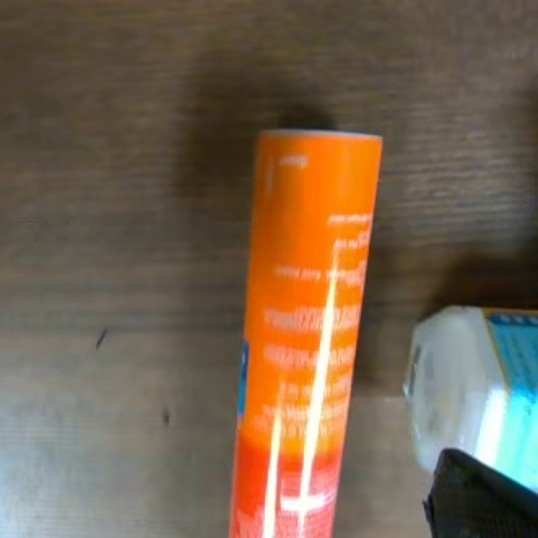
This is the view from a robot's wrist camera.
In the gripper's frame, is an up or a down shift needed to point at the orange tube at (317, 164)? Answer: Up
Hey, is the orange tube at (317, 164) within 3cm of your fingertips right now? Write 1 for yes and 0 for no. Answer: 0
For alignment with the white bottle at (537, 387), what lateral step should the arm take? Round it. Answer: Right by 3in
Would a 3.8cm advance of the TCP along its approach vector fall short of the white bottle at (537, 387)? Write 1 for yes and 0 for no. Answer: 0
